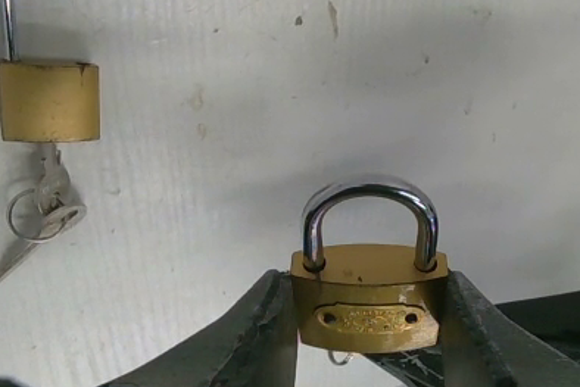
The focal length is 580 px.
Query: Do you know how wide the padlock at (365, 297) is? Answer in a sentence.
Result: The padlock at (365, 297) has a width of 3.6 centimeters.
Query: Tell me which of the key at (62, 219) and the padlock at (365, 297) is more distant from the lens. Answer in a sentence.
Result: Comparing the padlock at (365, 297) and the key at (62, 219), the more distant object is the key.
